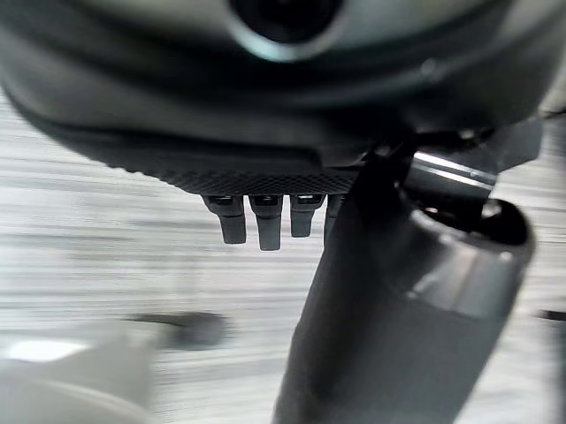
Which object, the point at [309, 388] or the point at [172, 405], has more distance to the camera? The point at [172, 405]
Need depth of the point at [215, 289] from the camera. Roughly 0.535 m
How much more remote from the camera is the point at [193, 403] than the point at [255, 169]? Roughly 0.444 m
